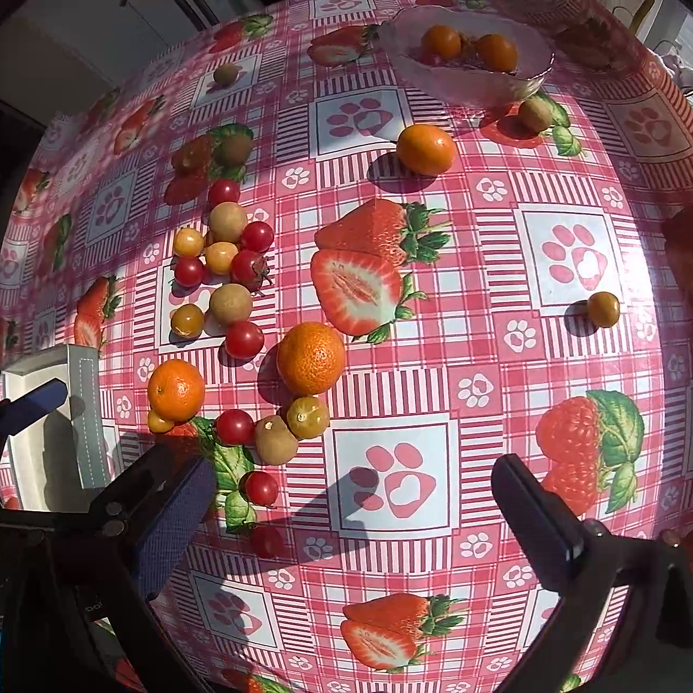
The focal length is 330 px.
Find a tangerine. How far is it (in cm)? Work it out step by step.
Pixel: (311, 352)
Edge pixels: (311, 322), (311, 394)
Size in the image = 394 - 322 = 72 px
Actual size ≈ 3.6 cm
Depth = focal length × actual size / size in the image = 330 × 3.6 / 72 = 16.5 cm
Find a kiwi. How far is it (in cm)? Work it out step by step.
Pixel: (275, 443)
Edge pixels: (258, 421), (287, 462)
Size in the image = √((287 - 258)² + (462 - 421)²) = 50 px
Actual size ≈ 2.8 cm
Depth = focal length × actual size / size in the image = 330 × 2.8 / 50 = 18.5 cm
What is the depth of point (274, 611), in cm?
18.8
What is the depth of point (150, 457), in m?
0.124
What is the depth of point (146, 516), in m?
0.068
